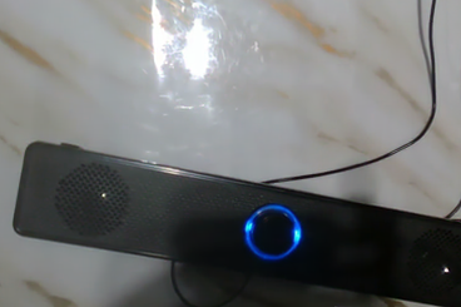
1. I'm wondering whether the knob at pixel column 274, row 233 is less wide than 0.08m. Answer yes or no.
Yes.
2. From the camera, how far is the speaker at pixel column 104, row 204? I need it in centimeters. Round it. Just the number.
35
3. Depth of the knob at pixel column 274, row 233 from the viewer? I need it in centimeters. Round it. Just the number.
36
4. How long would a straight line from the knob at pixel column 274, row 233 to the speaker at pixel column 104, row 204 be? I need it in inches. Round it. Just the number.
4
